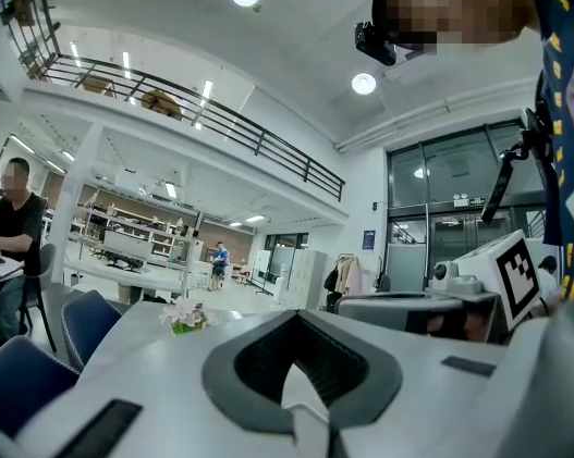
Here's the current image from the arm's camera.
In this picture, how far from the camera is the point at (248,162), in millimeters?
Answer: 2738 mm.
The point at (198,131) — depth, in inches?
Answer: Depth: 88.1 in.
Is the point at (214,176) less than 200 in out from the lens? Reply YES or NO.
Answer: YES
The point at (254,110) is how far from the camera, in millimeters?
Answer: 3293 mm, roughly.
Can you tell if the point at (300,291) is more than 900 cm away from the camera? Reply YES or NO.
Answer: NO
